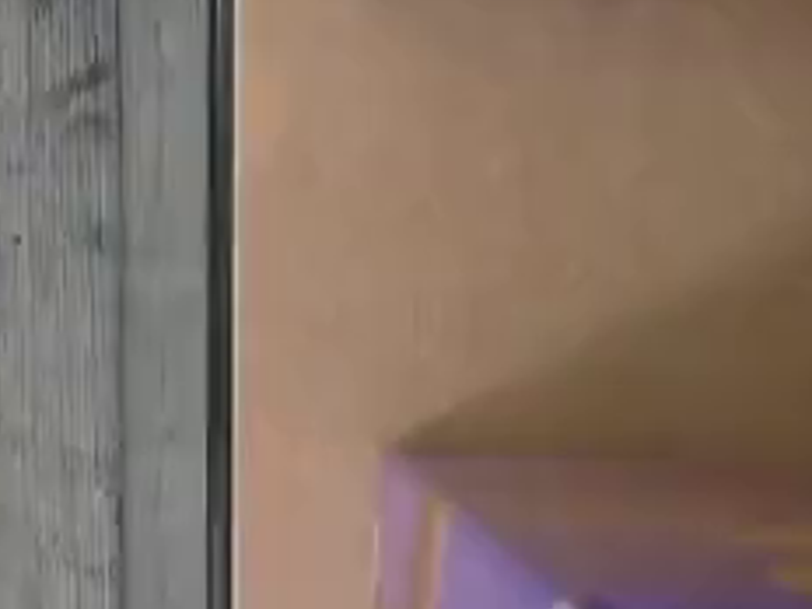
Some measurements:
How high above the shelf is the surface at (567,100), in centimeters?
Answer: 0.0 cm
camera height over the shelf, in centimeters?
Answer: 30.2 cm
